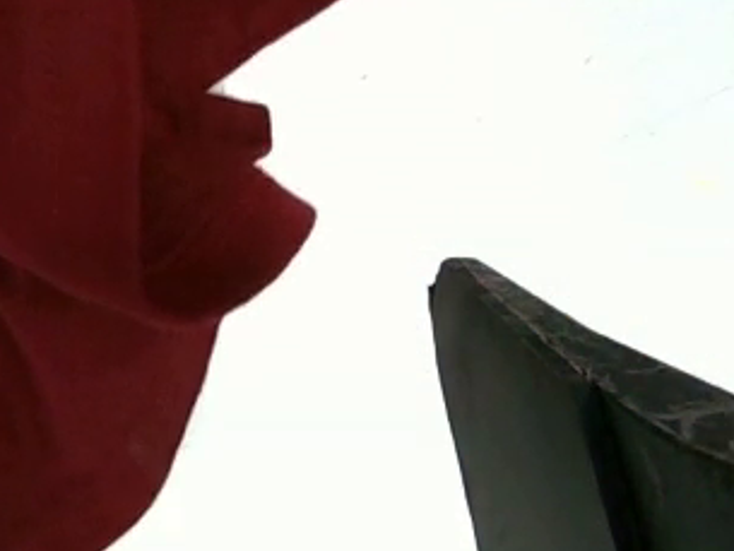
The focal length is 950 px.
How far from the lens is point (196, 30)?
211 millimetres

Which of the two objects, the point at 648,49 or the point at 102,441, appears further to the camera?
the point at 648,49

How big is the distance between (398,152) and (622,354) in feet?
0.52

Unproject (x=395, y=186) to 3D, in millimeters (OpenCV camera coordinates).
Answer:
(7, -25, 261)

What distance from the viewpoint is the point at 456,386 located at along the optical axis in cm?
14.3

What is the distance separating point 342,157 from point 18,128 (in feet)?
0.39

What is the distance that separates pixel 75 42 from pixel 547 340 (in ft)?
0.27

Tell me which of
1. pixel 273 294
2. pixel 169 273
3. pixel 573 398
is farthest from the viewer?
pixel 273 294

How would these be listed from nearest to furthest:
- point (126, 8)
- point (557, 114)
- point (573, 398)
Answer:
point (573, 398) < point (126, 8) < point (557, 114)

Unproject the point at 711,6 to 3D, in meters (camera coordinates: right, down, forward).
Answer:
(0.101, -0.080, 0.291)

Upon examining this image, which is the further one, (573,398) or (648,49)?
(648,49)

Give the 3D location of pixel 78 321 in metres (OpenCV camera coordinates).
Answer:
(-0.065, 0.011, 0.209)

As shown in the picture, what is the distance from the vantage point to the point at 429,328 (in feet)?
0.93

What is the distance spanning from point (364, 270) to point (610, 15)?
3.96 inches

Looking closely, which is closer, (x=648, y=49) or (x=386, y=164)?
(x=386, y=164)

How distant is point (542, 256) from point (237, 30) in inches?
4.82

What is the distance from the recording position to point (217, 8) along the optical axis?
0.695 ft

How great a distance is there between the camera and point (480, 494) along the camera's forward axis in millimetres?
134

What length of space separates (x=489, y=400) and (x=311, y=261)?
0.14m

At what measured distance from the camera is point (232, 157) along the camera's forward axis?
19.7 centimetres

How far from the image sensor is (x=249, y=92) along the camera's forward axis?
232mm

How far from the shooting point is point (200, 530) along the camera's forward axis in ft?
0.88

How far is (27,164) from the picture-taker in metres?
0.14
